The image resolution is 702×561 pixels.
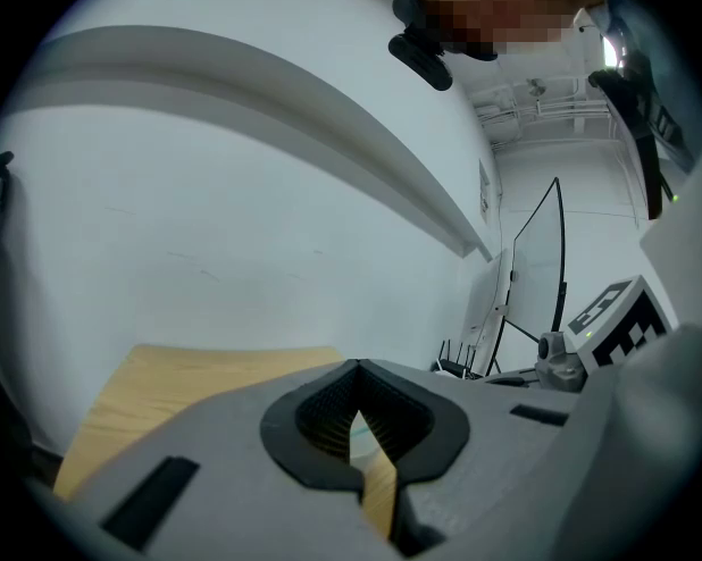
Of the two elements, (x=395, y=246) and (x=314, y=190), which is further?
(x=395, y=246)

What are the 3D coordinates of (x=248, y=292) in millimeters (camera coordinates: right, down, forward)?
(-284, 34, 436)

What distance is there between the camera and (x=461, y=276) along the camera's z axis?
1.380 m

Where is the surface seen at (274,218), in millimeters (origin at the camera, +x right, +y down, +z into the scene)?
(-219, -176, 450)

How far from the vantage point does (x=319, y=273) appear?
0.564m

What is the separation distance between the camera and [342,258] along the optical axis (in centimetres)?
61.2

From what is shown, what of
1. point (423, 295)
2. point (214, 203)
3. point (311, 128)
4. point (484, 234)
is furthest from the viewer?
point (484, 234)

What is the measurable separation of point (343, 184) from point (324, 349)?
59.8cm

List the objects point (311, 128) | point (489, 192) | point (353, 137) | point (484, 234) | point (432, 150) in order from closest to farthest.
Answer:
point (311, 128)
point (353, 137)
point (432, 150)
point (484, 234)
point (489, 192)

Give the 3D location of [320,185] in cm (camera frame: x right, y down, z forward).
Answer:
(-10.0, -31.3, 51.8)

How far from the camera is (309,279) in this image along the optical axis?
546 mm

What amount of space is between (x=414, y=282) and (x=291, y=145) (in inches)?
33.14

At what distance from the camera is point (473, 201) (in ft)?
3.287

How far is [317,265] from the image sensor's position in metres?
0.555

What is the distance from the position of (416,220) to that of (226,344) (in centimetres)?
97.8

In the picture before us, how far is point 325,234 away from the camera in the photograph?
1.828 feet

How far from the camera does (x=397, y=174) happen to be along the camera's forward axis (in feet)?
2.278

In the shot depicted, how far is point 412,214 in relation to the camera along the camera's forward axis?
2.757 ft

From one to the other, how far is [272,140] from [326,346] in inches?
27.86

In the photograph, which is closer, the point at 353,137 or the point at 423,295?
the point at 353,137

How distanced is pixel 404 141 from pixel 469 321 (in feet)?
5.421

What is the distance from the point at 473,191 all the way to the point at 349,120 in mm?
1061

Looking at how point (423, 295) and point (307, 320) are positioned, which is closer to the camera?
point (307, 320)
